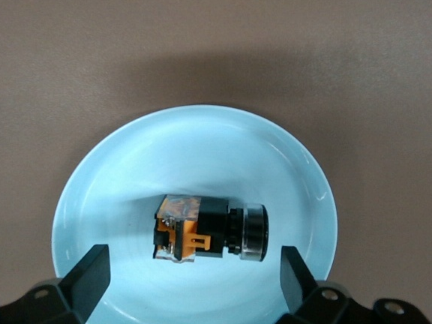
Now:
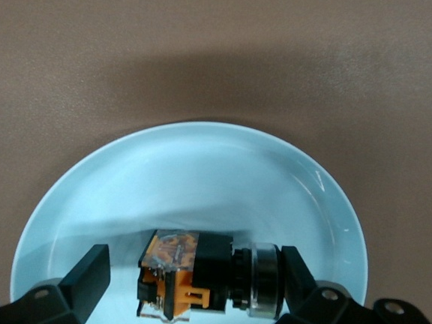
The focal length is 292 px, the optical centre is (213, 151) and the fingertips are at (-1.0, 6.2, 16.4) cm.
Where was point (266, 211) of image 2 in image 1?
[255, 179]
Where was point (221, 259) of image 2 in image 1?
[219, 213]
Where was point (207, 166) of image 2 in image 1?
[207, 142]
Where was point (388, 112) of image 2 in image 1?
[355, 99]
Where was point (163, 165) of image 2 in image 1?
[171, 142]
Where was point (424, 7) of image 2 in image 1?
[384, 13]
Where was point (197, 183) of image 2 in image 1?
[199, 156]
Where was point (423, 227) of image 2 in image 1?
[385, 195]
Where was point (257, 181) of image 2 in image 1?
[248, 154]
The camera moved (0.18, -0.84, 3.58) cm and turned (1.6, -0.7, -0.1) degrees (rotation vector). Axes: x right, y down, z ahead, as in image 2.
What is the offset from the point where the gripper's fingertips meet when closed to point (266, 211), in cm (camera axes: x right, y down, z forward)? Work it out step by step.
Match in image 1: (255, 179)
Lens distortion: small
Corrected for the turn = (255, 179) rotated by (-1.6, 0.7, 0.1) degrees = (259, 187)
Parallax in y = 187 - 211 = -24 px
Pixels from centre = 187 - 151 = 36 px
Depth = (focal length * move down - pixels from centre * move ahead) / parallax = (292 * (-0.84) - 36 * 3.58) / (-24) = (-245.28 - 128.88) / (-24) = -374.16 / (-24) = 15.6 cm
Right of the camera = (x - centre x) * depth / focal length = (266 - 213) * 15.6 / 292 = 2.8 cm
Down from the camera = (y - centre y) * depth / focal length = (211 - 151) * 15.6 / 292 = 3.2 cm
Offset = (right, down, depth) - fingertips = (2.8, 3.2, 15.6) - (-1.0, 6.2, 16.4) = (3.8, -3.0, -0.8) cm
Would closing now pinch that exact spot? no
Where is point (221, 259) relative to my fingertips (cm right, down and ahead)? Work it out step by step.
Match in image 1: (219, 213)
Lens distortion: small
Corrected for the turn = (219, 213) rotated by (-1.6, 0.7, 0.1) degrees = (223, 222)
Parallax in y = 222 - 259 = -37 px
Pixels from centre = 222 - 151 = 71 px
Depth = (focal length * move down - pixels from centre * move ahead) / parallax = (292 * (-0.84) - 71 * 3.58) / (-37) = (-245.28 - 254.18) / (-37) = -499.46 / (-37) = 13.5 cm
Right of the camera = (x - centre x) * depth / focal length = (221 - 213) * 13.5 / 292 = 0.4 cm
Down from the camera = (y - centre y) * depth / focal length = (259 - 151) * 13.5 / 292 = 5.0 cm
Offset = (right, down, depth) - fingertips = (0.4, 5.0, 13.5) - (-1.0, 6.2, 16.4) = (1.4, -1.2, -2.9) cm
Would closing now pinch that exact spot? maybe
